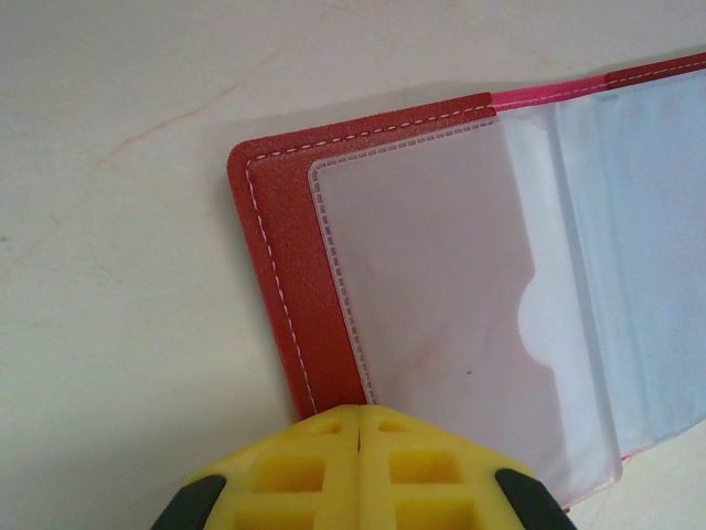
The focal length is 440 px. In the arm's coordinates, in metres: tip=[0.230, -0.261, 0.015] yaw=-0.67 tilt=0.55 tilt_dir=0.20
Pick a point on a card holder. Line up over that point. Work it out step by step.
Card holder: pixel (289, 254)
Spot straight below the gripper: (360, 425)
Gap right in the image: about -0.015 m
Gap up in the image: about 0.037 m
Image right, in the arm's axes = (cos(yaw), sin(yaw)) = (cos(-0.67), sin(-0.67)) = (0.784, -0.621)
Image up, in the arm's axes = (-sin(yaw), cos(yaw)) = (0.621, 0.784)
Move = gap right * image right + gap up * image up = -0.015 * (0.784, -0.621) + 0.037 * (0.621, 0.784) = (0.011, 0.038) m
New position = tip + move = (0.230, -0.261) + (0.011, 0.038) = (0.241, -0.223) m
Distance to move = sqrt(0.011^2 + 0.038^2) = 0.040 m
Lined up before moving (within 0.02 m)? 0.040 >= 0.02, so no
